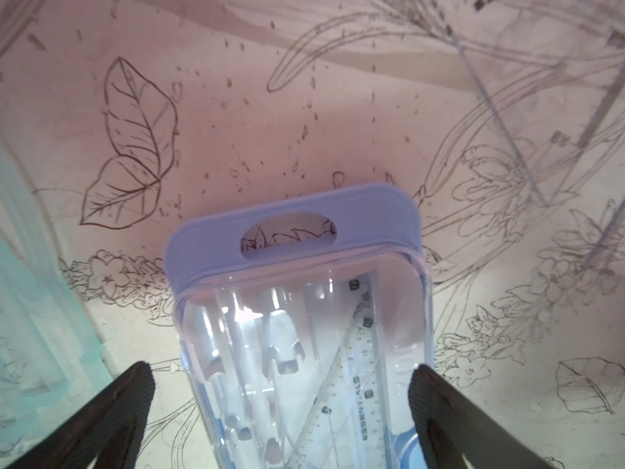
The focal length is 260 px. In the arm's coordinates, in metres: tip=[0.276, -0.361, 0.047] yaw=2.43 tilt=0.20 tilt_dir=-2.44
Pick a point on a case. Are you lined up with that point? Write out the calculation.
Case: at (272, 388)
Where the gripper would land: (282, 352)
Gap right in the image ≈ -0.004 m
Gap up in the image ≈ -0.017 m
Image right, in the arm's axes = (cos(yaw), sin(yaw)) = (cos(2.43), sin(2.43)) = (-0.757, 0.653)
Image up, in the arm's axes = (-sin(yaw), cos(yaw)) = (-0.653, -0.757)
Move = gap right × image right + gap up × image up = -0.004 × (-0.757, 0.653) + (-0.017) × (-0.653, -0.757) = (0.014, 0.010) m
Goal = tip + move = (0.276, -0.361) + (0.014, 0.010) = (0.290, -0.351) m
Distance to move = √(0.014² + 0.010²) = 0.017 m
Lined up (within 0.02 m)? 0.017 < 0.02, so yes
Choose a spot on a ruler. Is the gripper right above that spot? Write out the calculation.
Ruler: at (342, 438)
Where the gripper would land: (282, 352)
Gap right in the image ≈ 0.028 m
Gap up in the image ≈ -0.048 m
Image right, in the arm's axes = (cos(yaw), sin(yaw)) = (cos(2.43), sin(2.43)) = (-0.757, 0.653)
Image up, in the arm's axes = (-sin(yaw), cos(yaw)) = (-0.653, -0.757)
Move = gap right × image right + gap up × image up = 0.028 × (-0.757, 0.653) + (-0.048) × (-0.653, -0.757) = (0.010, 0.055) m
Goal = tip + move = (0.276, -0.361) + (0.010, 0.055) = (0.286, -0.306) m
Distance to move = √(0.010² + 0.055²) = 0.056 m
Lined up (within 0.02 m)? 0.056 ≥ 0.02, so no
